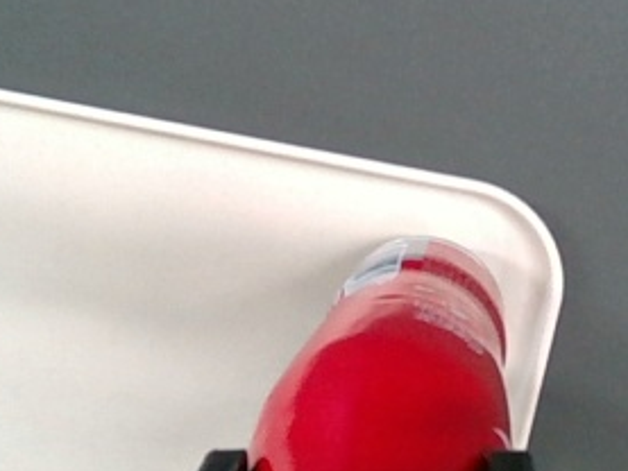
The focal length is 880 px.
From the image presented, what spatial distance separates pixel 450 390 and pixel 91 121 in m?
0.185

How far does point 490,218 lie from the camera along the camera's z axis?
0.286 meters

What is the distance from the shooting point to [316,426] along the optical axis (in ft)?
0.472

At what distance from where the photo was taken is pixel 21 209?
0.309 meters

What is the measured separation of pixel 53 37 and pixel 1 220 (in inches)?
2.58

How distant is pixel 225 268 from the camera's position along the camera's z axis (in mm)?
303

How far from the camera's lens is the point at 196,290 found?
30.6 centimetres

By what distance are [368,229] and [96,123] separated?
0.097 m

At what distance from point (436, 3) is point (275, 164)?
74 millimetres

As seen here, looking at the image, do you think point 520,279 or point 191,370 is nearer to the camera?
point 520,279

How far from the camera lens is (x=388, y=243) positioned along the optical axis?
28.0cm

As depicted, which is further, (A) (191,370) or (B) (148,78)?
(A) (191,370)

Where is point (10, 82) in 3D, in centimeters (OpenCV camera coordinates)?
(-10.0, -5.1, 30.0)

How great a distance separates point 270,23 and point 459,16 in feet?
0.199

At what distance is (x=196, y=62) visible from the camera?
0.950ft

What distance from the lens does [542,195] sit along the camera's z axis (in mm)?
284

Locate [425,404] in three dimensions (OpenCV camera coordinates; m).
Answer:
(0.019, 0.029, 0.149)

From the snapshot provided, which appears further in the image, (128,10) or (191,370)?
(191,370)

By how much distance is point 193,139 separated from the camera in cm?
29.4

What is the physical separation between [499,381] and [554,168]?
124 millimetres

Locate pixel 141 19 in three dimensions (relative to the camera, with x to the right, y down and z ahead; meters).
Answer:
(-0.055, -0.071, 0.289)
